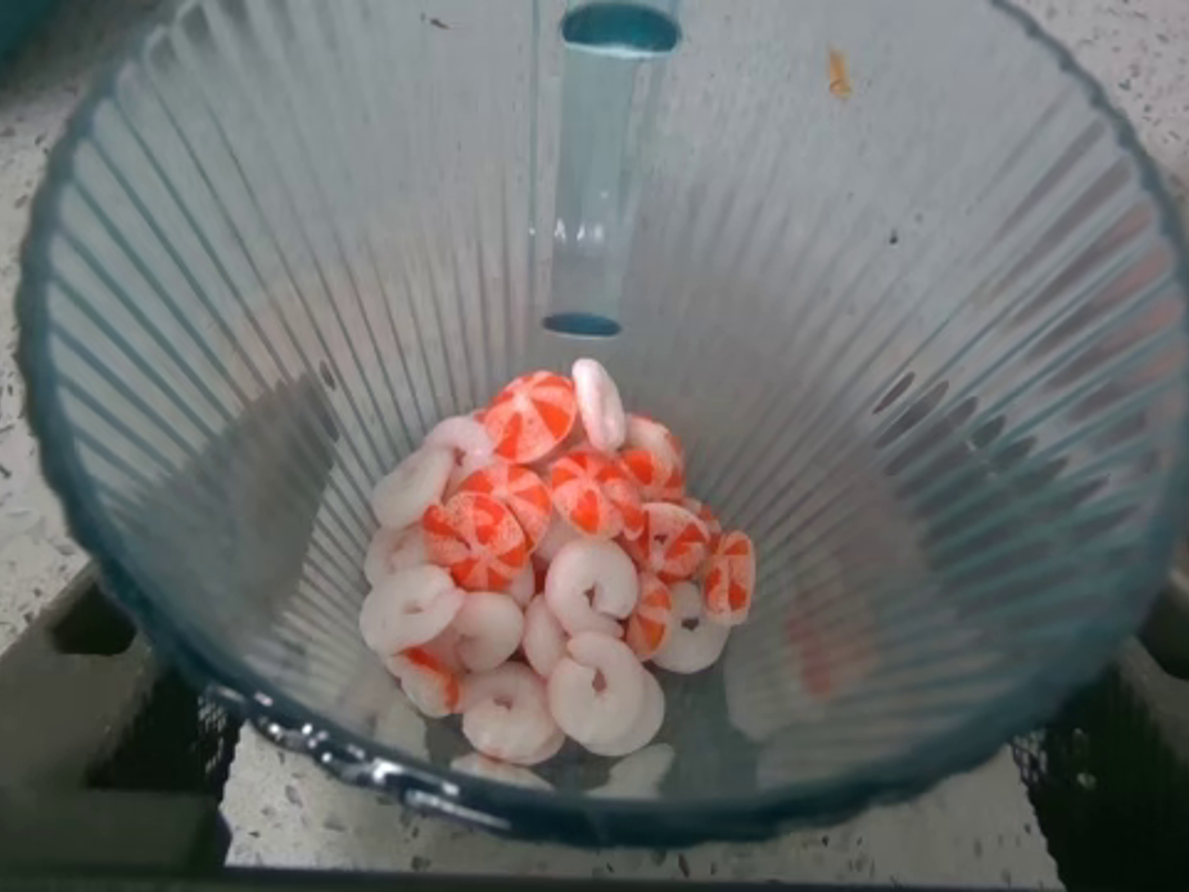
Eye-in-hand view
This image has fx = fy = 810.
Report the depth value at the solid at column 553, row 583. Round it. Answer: It's roughly 0.12 metres from the lens.
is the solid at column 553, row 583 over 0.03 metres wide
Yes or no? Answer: No
